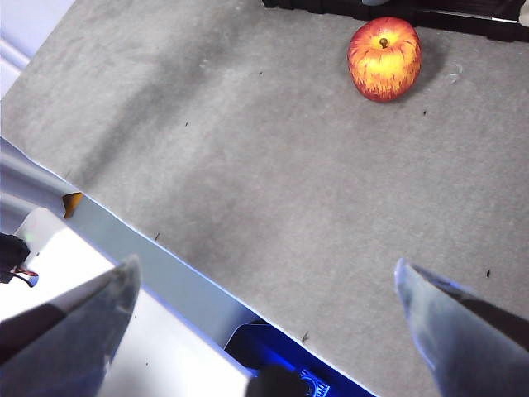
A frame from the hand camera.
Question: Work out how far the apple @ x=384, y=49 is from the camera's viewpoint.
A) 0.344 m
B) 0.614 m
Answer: A

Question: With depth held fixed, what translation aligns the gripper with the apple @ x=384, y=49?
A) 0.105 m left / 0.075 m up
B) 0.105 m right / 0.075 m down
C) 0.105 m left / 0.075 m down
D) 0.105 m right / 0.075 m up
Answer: D

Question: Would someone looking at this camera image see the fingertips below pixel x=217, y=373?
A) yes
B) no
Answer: B

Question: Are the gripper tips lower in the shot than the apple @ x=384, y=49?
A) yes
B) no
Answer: A

